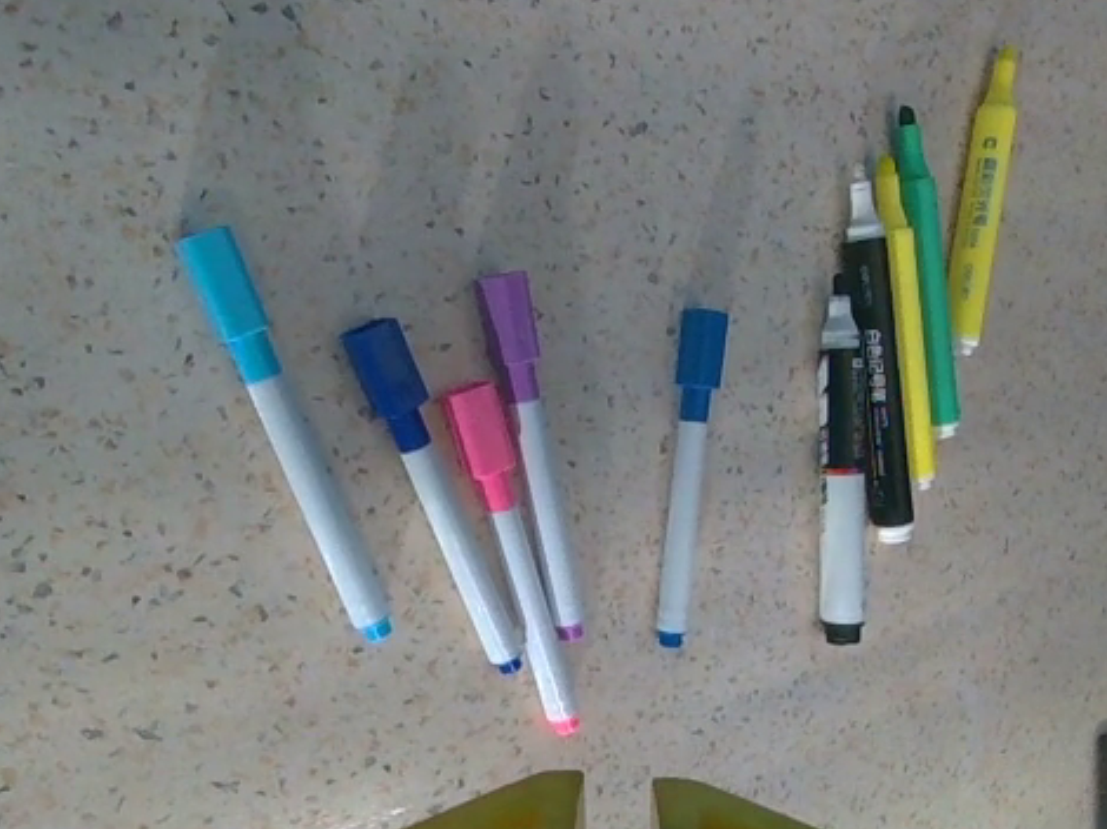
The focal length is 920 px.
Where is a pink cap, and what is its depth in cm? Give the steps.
Pixel: (474, 410)
Endpoints: (466, 387), (505, 508)
Span in the image = sqrt((505 - 466)^2 + (508 - 387)^2) = 127 px
Real span: about 3.5 cm
Distance from the camera = focal length * real span / span in the image = 920 * 3.5 / 127 = 25.4 cm
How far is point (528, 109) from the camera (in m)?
0.254
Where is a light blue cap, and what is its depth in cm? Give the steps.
Pixel: (213, 262)
Endpoints: (200, 233), (264, 378)
Span in the image = sqrt((264 - 200)^2 + (378 - 233)^2) = 158 px
Real span: about 3.4 cm
Distance from the camera = focal length * real span / span in the image = 920 * 3.4 / 158 = 19.8 cm
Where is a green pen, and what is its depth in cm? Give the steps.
Pixel: (919, 196)
Endpoints: (906, 106), (952, 435)
Span in the image = sqrt((952 - 906)^2 + (435 - 106)^2) = 332 px
Real span: about 12.3 cm
Distance from the camera = focal length * real span / span in the image = 920 * 12.3 / 332 = 34.1 cm
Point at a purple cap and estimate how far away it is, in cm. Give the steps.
Pixel: (500, 293)
Endpoints: (500, 274), (523, 401)
Span in the image = sqrt((523 - 500)^2 + (401 - 274)^2) = 129 px
Real span: about 3.4 cm
Distance from the camera = focal length * real span / span in the image = 920 * 3.4 / 129 = 24.2 cm
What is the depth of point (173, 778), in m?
0.219
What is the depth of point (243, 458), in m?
0.221
